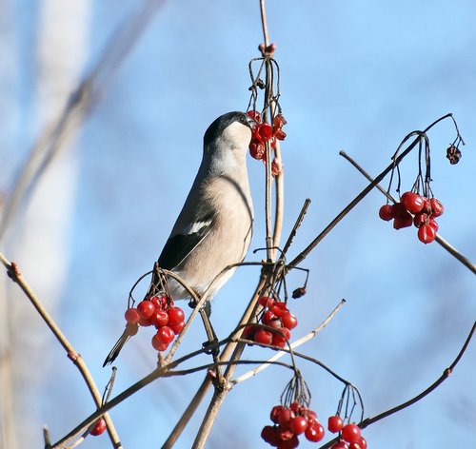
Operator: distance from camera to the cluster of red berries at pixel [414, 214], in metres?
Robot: about 0.599 metres
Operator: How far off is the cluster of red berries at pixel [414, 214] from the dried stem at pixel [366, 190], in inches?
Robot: about 2.1 inches
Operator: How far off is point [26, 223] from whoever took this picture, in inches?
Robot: about 22.9 inches
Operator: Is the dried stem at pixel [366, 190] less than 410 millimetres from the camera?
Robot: no
